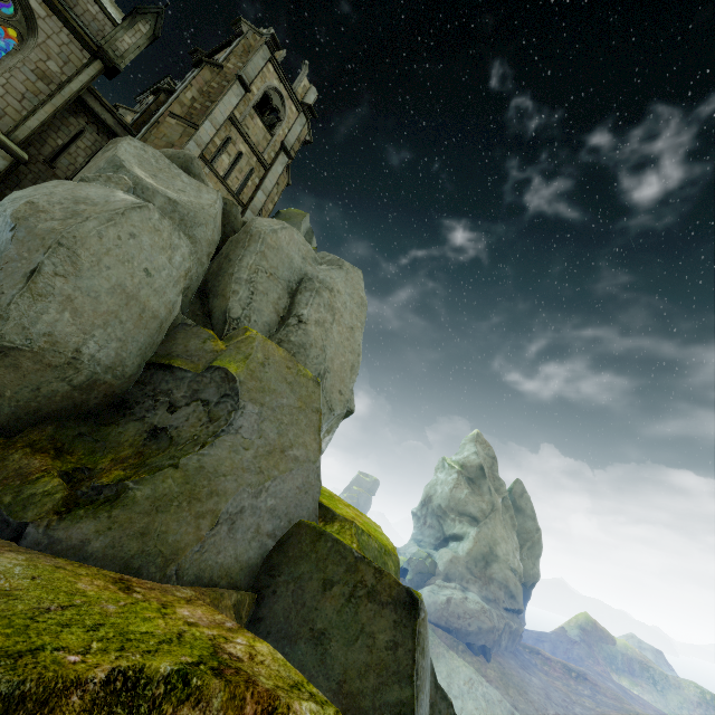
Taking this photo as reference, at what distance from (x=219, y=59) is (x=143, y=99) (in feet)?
63.5

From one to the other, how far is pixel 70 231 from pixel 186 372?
13.0ft

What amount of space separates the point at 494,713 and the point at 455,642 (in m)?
6.62

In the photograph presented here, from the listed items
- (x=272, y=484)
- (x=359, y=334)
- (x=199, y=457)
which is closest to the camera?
(x=199, y=457)

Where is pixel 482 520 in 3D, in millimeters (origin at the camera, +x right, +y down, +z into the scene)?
(17814, 23246, 51125)

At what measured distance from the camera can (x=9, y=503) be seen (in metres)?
6.18

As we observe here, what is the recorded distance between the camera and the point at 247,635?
5176 mm

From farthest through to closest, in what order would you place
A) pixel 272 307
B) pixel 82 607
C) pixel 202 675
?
pixel 272 307 > pixel 82 607 > pixel 202 675

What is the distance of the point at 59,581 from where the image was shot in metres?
4.89

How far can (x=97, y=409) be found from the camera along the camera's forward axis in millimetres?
8633

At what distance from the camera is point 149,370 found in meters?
9.57

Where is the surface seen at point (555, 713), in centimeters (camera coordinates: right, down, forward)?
(1836, 3294, 3309)

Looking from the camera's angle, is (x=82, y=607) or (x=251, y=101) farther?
(x=251, y=101)

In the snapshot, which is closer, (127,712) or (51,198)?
(127,712)

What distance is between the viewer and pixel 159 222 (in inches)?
366

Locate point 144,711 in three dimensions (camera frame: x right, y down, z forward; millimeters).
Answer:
(-1977, 3284, 3320)

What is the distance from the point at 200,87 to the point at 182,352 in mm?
17333

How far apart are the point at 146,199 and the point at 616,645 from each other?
3211 inches

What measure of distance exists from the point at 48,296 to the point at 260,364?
4893 mm

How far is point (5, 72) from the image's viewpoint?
13.5 m

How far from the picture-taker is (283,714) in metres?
3.74

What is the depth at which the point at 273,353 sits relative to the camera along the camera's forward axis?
437 inches

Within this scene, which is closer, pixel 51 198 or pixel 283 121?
pixel 51 198
